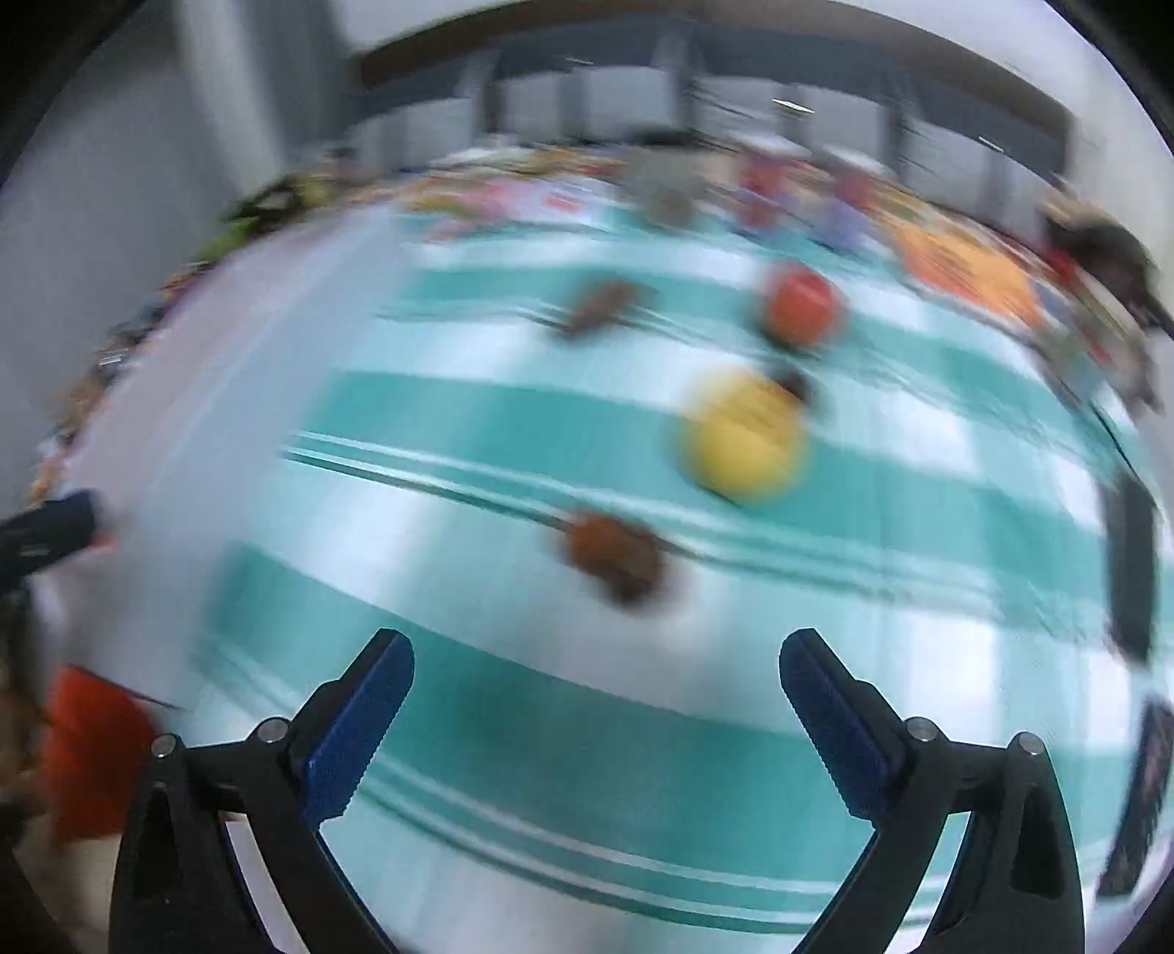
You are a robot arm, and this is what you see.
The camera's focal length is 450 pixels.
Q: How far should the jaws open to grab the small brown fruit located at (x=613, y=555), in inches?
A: ~1.2in
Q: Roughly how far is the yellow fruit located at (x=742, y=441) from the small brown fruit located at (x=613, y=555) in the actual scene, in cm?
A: ~8.4cm
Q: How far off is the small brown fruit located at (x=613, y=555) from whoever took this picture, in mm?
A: ~192mm
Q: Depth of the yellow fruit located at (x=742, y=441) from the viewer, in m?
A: ~0.209m
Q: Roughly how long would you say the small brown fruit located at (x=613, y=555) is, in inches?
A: ~2.1in
